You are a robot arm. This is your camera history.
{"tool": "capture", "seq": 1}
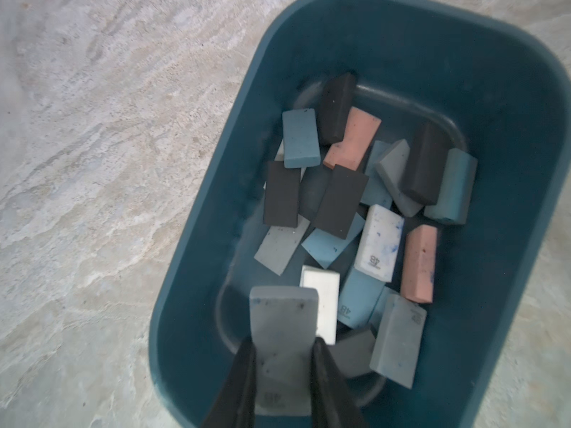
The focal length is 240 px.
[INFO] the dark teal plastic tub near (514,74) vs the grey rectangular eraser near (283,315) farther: the dark teal plastic tub
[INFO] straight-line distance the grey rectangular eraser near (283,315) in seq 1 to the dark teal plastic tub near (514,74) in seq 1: 17cm
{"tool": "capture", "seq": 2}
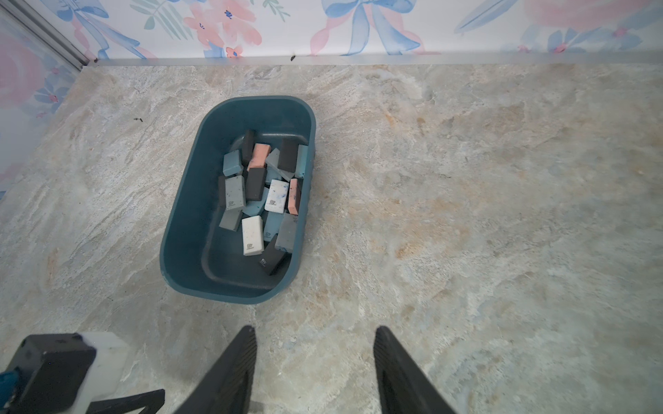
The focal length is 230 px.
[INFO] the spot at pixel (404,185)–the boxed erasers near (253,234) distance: 21cm
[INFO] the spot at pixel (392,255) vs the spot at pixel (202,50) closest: the spot at pixel (392,255)
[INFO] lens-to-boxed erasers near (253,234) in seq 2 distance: 30cm
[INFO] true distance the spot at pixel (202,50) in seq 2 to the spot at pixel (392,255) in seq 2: 52cm
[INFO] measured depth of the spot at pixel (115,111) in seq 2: 46cm
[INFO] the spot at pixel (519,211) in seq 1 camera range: 12cm
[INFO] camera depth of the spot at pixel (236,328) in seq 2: 29cm
